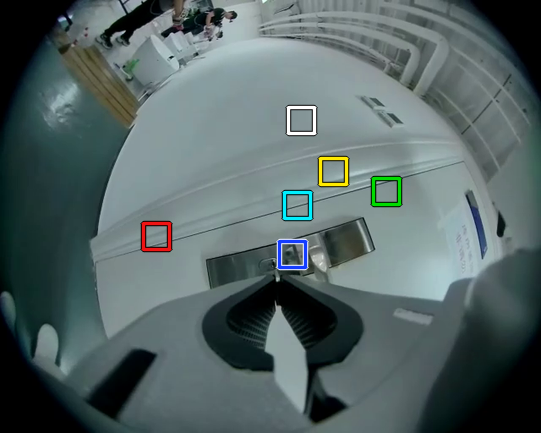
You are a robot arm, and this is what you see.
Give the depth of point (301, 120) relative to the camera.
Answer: ~31 cm
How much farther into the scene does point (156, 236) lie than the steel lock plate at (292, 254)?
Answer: ~4 cm
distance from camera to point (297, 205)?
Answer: ~24 cm
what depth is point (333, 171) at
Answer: ~24 cm
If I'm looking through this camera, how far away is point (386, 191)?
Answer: ~23 cm
